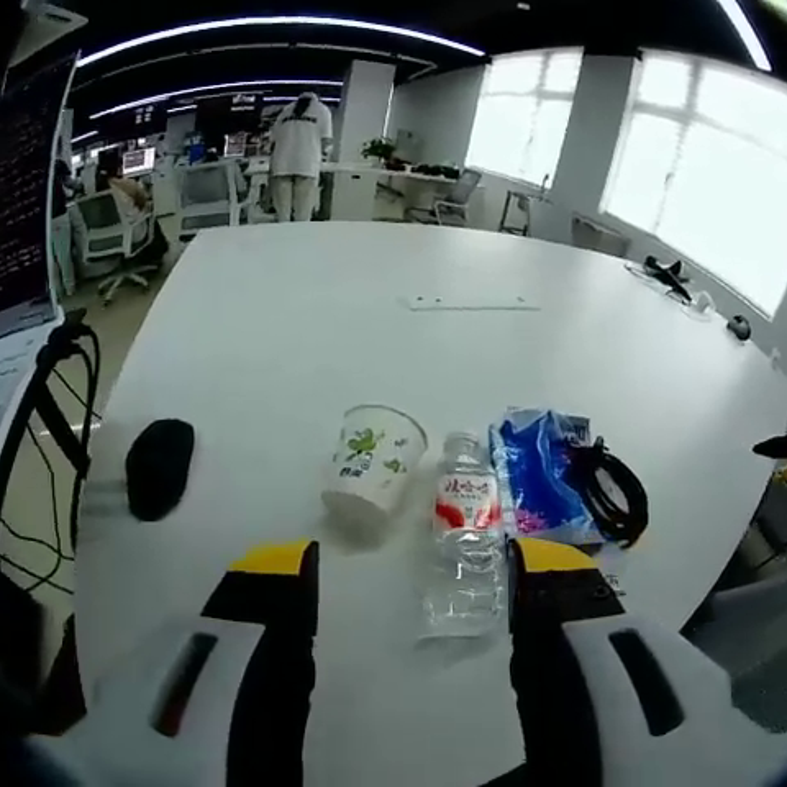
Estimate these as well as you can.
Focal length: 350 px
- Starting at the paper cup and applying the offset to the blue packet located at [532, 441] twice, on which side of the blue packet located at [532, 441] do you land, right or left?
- Right
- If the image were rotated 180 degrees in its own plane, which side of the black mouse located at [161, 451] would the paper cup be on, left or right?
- Left
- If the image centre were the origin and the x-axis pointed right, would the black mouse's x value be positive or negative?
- Negative
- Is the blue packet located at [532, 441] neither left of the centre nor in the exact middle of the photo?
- Yes
